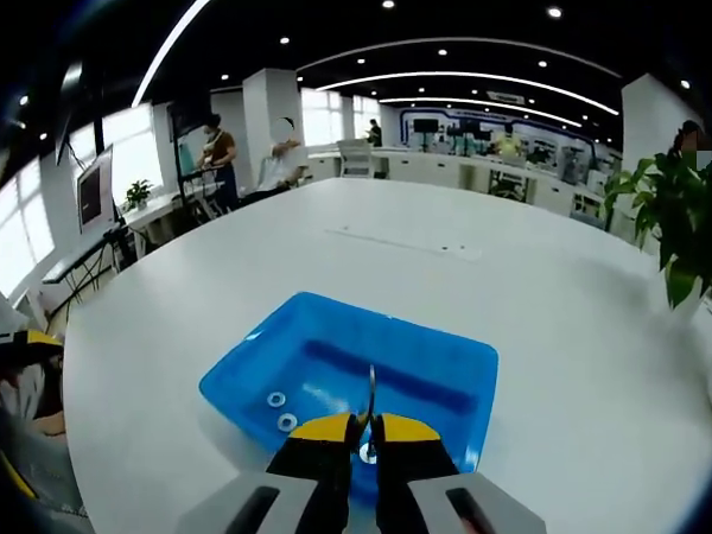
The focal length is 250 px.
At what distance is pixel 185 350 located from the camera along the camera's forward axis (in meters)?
0.22

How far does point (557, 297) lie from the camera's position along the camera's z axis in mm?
267

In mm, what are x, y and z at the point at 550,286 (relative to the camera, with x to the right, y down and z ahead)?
(286, 22, 289)

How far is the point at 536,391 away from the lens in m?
0.16

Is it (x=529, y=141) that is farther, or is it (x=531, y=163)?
(x=529, y=141)

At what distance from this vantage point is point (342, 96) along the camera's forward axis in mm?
4851

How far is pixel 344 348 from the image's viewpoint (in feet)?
0.68

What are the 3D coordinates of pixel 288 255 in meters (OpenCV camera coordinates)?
(-0.110, -0.020, 0.403)

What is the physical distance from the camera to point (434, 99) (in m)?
4.60

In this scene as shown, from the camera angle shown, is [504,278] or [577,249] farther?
[577,249]

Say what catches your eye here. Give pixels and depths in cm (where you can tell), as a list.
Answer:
- tweezers (372, 401)
- blue container (449, 374): 16.5 cm

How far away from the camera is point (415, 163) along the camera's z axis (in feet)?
7.56

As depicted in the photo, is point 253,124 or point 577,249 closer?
point 577,249

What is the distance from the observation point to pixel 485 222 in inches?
20.47

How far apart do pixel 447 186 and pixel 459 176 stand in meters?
0.16

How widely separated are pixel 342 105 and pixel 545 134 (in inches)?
176.10

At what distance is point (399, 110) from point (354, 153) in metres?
3.85

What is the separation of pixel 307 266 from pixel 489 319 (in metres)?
0.26
